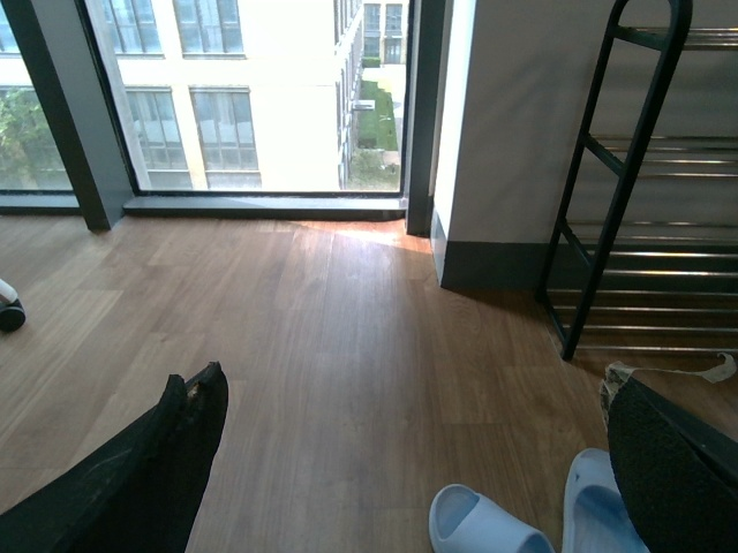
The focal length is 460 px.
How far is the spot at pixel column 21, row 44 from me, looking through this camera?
about 102.3 centimetres

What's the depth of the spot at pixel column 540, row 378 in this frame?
about 76.8 centimetres

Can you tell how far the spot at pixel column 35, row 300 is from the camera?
about 96.8 centimetres

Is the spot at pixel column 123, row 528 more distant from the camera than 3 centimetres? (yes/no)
yes

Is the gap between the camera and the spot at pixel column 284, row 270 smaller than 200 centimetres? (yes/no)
yes

